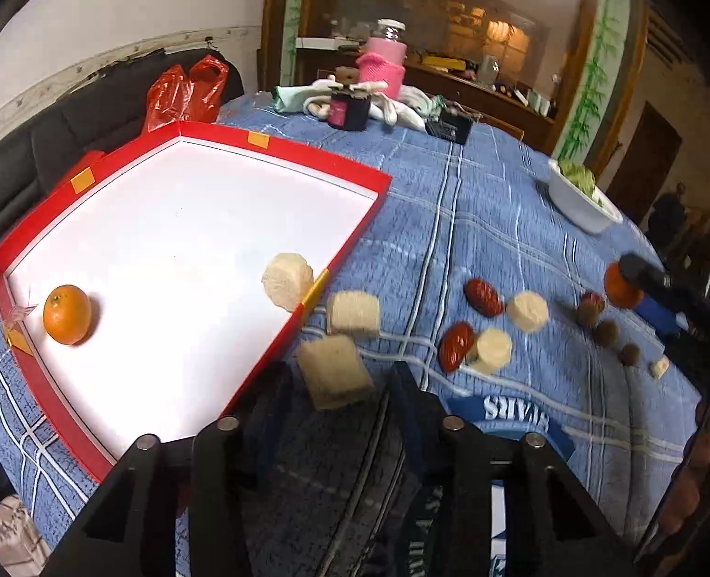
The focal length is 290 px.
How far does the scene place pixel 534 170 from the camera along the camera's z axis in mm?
416

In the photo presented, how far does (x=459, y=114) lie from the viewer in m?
0.373

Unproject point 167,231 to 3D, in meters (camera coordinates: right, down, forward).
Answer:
(-0.131, -0.040, 0.166)

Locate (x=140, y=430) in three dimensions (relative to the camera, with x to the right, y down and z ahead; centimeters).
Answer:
(-9.6, 6.4, 9.0)

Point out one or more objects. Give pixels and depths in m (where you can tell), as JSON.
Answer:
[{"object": "black sofa", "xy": [66, 134]}, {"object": "red tray", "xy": [280, 150], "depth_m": 0.236}, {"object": "red bag", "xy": [187, 95], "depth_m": 0.580}, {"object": "pale sugarcane chunk", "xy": [334, 371], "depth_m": 0.110}]

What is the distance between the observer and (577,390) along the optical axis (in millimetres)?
145

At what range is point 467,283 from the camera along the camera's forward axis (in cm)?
17.4

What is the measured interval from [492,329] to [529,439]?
0.090 m

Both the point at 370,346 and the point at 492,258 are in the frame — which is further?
the point at 492,258

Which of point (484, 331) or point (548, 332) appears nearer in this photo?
point (484, 331)

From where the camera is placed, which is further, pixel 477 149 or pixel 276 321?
pixel 477 149

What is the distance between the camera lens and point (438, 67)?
907mm

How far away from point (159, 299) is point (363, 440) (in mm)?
130

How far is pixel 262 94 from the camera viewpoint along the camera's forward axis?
90.4cm

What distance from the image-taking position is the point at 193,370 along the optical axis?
0.378 feet

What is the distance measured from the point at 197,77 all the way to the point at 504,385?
951mm

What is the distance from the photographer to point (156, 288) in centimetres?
13.7

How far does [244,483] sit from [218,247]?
0.474ft
